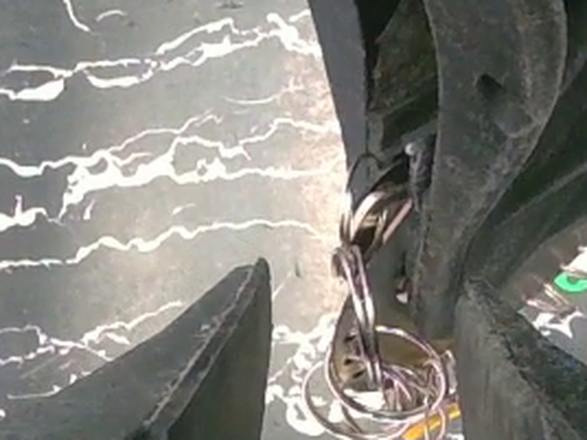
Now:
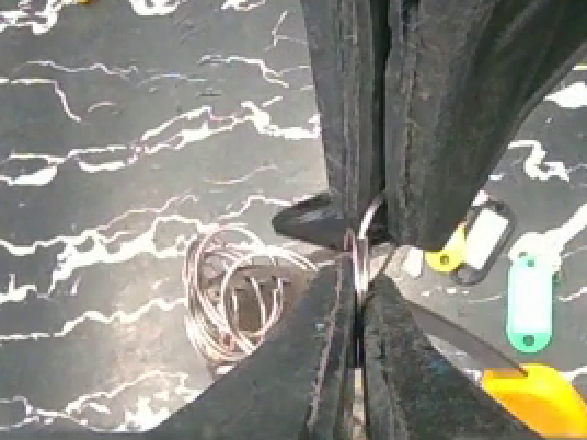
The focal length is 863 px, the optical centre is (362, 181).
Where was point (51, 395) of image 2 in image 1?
[66, 324]
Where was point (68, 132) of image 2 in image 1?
[75, 42]
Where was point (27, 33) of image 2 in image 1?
out of view
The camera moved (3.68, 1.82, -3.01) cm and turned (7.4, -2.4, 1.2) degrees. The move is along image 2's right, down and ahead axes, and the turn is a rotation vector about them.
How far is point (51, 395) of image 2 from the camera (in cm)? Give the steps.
In image 1: (66, 324)
Lens distortion: small
With the camera's turn undone = (66, 324) rotated by (-7.4, 2.4, -1.2) degrees = (102, 445)
Shift in x = 102 - 51 = 51 px
Pixels from centre = 102 - 362 = -260 px
Depth = (focal length * move right - pixels from centre * move ahead) / shift = (863 * 3.68 - (-260) * (-3.01)) / 51 = (3175.84 - 782.6) / 51 = 2393.24 / 51 = 46.9 cm
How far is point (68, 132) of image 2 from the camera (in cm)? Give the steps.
In image 1: (75, 42)
Lens distortion: small
With the camera's turn undone = (75, 42) rotated by (-7.4, 2.4, -1.2) degrees = (116, 161)
Shift in x = 116 - 68 = 48 px
Pixels from centre = 116 - 362 = -246 px
Depth = (focal length * move right - pixels from centre * move ahead) / shift = (863 * 3.68 - (-246) * (-3.01)) / 48 = (3175.84 - 740.46) / 48 = 2435.38 / 48 = 50.7 cm
